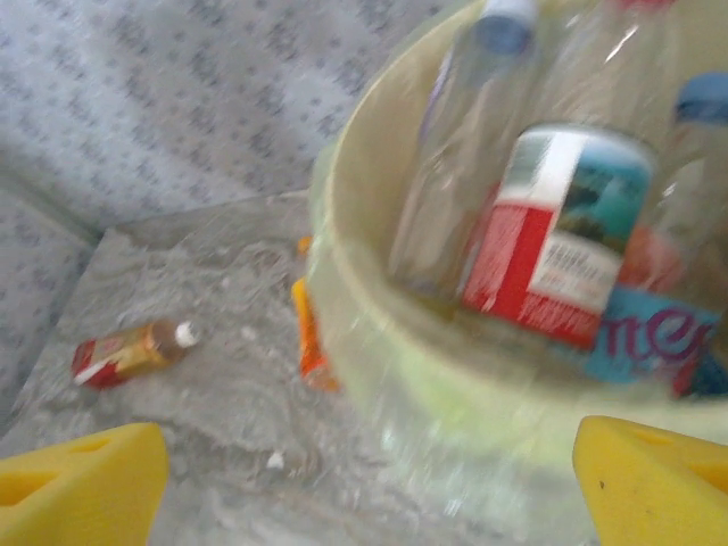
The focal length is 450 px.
**is the robot's hand on the left or right of the bin at (341,284) in this shot?**
right

**Considering only straight-line distance, is the red-labelled bottle more than 50 millimeters from the gripper's fingertips?**
yes

**In the direction the gripper is pointing, would moving 200 millimeters take the fingertips beyond the bin at (341,284)?**
yes

